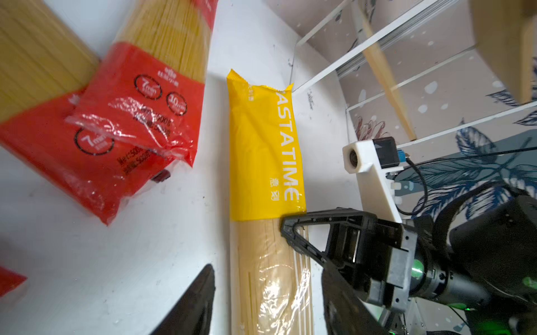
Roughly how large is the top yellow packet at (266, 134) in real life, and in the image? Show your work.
Actual size ≈ 14.0 cm
Endpoints: (265, 86), (268, 218)
Size in the image = √((268 - 265)² + (218 - 86)²) = 132 px
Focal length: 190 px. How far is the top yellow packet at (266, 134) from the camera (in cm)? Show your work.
Depth = focal length · actual size / size in the image = 190 · 14.0 / 132 = 20.2 cm
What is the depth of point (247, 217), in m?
0.18
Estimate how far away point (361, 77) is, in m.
0.73
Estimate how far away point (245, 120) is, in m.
0.21
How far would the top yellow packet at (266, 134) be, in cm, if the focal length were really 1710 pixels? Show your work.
Depth = focal length · actual size / size in the image = 1710 · 14.0 / 132 = 181.4 cm
